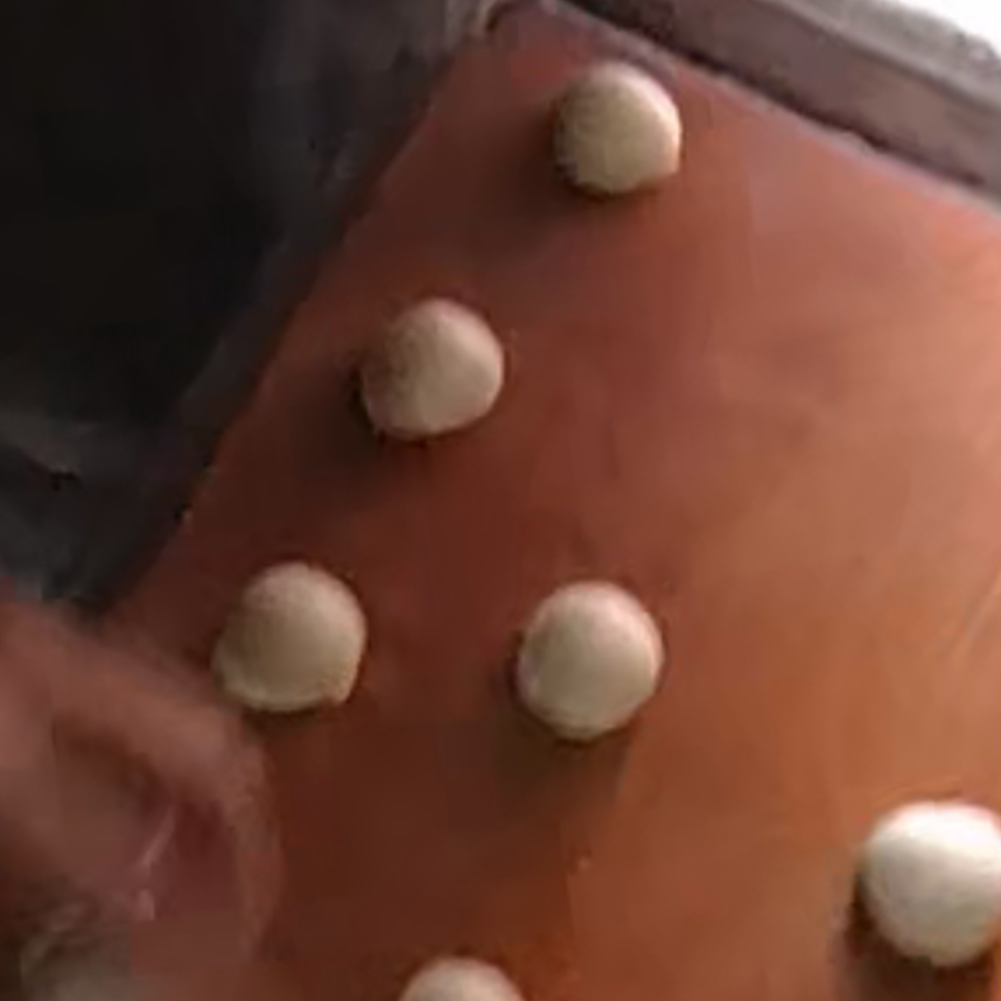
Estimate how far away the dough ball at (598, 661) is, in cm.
49.7
